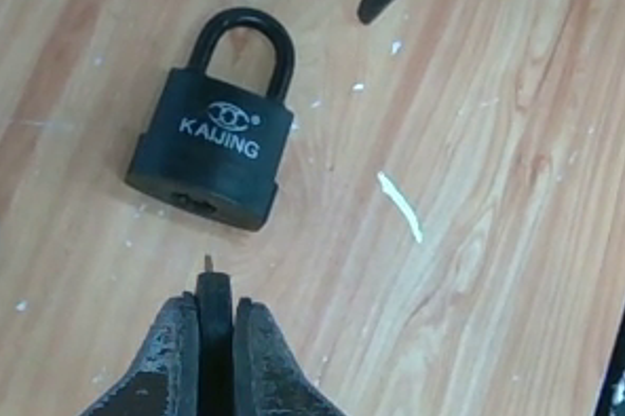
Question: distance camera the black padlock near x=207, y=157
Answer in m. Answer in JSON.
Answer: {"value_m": 0.348}

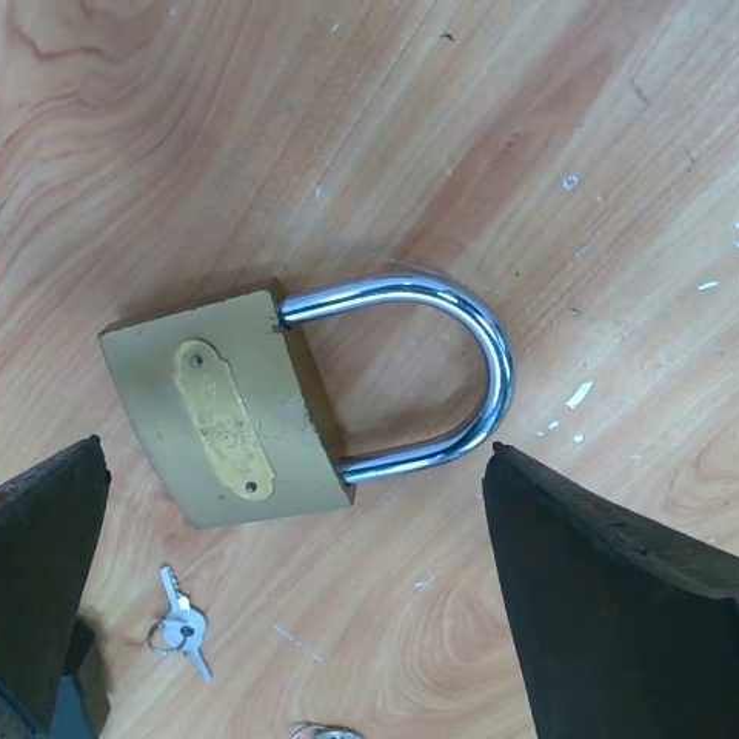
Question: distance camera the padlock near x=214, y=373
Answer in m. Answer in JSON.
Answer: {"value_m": 0.169}

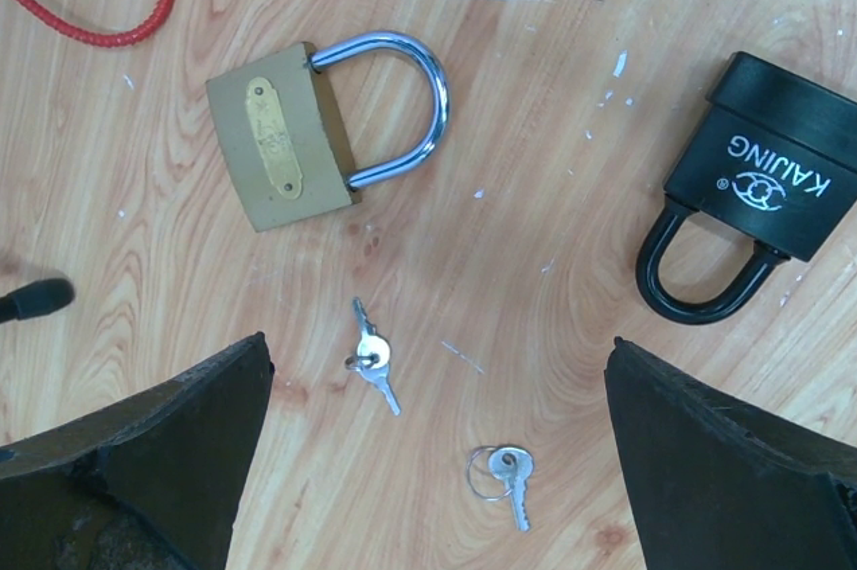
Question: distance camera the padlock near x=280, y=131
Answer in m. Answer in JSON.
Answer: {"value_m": 0.234}

